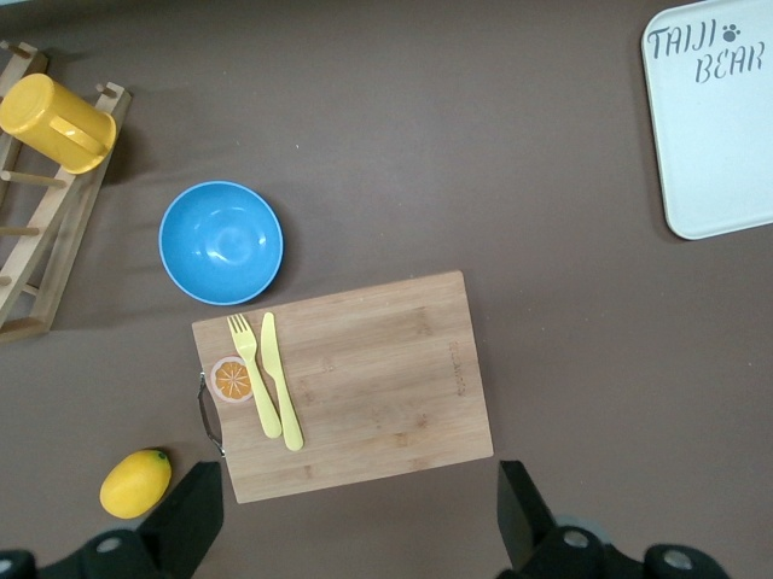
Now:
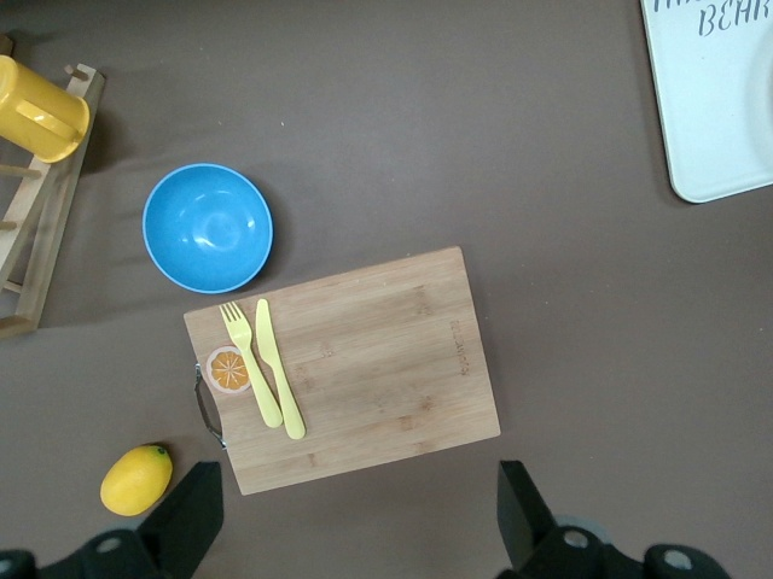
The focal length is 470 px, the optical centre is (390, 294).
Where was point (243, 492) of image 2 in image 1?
[239, 501]
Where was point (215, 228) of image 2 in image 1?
[227, 242]
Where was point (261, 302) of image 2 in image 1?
[267, 315]
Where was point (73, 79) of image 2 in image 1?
[102, 96]
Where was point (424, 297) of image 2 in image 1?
[425, 318]
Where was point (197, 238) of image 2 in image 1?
[210, 251]
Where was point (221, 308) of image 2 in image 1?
[229, 319]
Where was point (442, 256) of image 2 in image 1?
[444, 279]
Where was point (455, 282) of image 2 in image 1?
[456, 305]
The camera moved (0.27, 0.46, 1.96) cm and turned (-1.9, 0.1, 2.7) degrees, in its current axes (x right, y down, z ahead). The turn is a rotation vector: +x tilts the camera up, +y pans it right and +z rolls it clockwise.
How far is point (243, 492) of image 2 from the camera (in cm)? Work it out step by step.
Match in image 1: (239, 501)
Lens distortion: small
With the camera's turn undone = (239, 501) rotated by (1.9, -0.1, -2.7) degrees = (250, 490)
Parallax in x = 250 - 243 = 7 px, too small to triangulate
Depth by eye ≈ 57.1 cm
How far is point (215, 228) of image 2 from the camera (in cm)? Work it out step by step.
Match in image 1: (227, 242)
Lens distortion: small
With the camera's turn undone = (227, 242) rotated by (1.9, -0.1, -2.7) degrees = (223, 234)
Parallax in x = 223 - 215 = 8 px, too small to triangulate
Depth by eye ≈ 52.1 cm
